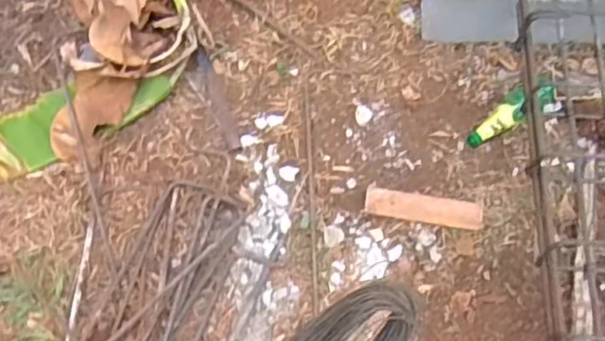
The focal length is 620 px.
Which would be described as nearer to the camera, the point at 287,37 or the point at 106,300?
the point at 106,300

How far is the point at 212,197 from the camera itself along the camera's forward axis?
4.034ft

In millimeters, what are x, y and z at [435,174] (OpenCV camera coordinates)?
(273, 8, 1277)

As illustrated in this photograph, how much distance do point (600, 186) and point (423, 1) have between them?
52.4 centimetres

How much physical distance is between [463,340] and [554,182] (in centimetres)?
37.9

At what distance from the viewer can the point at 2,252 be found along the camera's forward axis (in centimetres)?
117.3

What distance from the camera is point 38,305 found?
3.701 ft

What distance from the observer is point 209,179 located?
4.087 ft

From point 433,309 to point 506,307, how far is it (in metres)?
0.132

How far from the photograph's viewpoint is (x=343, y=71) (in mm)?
1346

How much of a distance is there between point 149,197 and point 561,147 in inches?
33.28

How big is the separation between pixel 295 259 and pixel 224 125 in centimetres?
32.4

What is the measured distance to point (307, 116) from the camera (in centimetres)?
130.9

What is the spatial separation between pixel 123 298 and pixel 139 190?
216mm

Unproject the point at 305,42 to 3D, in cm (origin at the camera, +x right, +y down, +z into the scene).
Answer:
(0.6, -28.1, 136.8)

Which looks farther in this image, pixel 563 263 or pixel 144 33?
pixel 144 33

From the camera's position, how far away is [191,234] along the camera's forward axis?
3.927ft

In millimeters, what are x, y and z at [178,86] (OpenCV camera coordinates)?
(-258, -174, 1287)

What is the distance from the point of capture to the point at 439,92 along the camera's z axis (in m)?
1.326

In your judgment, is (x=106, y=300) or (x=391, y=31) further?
(x=391, y=31)

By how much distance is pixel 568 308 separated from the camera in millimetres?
1146
